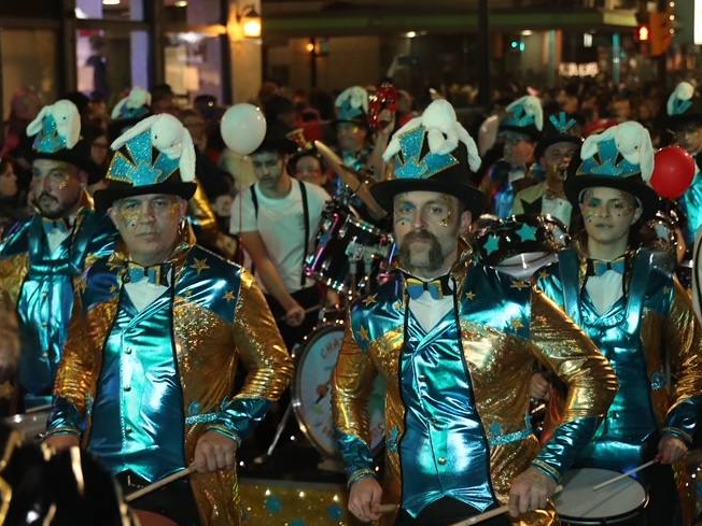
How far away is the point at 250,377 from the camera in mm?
6137

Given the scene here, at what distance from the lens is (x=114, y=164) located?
634cm

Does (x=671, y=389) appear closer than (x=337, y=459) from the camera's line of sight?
Yes

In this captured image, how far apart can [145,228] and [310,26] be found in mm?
34771

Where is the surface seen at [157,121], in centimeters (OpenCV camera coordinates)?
(-71, -52, 642)

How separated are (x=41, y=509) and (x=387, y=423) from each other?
2661 millimetres

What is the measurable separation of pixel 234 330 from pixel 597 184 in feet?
5.76

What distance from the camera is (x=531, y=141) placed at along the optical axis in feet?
44.0

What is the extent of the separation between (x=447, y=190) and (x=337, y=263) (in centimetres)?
466

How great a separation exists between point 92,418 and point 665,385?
2241mm

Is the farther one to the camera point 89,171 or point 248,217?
point 248,217

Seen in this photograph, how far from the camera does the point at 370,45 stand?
1705 inches

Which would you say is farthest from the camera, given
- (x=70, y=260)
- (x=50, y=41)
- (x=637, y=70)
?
(x=637, y=70)

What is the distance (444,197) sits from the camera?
5847mm

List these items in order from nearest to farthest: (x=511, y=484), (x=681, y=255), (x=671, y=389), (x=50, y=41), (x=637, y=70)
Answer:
1. (x=511, y=484)
2. (x=671, y=389)
3. (x=681, y=255)
4. (x=50, y=41)
5. (x=637, y=70)

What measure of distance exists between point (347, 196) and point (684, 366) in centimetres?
457

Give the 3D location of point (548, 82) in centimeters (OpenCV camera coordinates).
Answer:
(521, -478, 4673)

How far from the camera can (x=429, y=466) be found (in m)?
5.62

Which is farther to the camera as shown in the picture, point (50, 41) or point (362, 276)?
point (50, 41)

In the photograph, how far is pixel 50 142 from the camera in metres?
8.37

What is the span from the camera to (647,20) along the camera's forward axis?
3186 centimetres

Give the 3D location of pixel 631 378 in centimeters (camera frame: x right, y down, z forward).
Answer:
(106, 44, 669)

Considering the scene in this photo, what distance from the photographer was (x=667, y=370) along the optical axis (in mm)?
6851
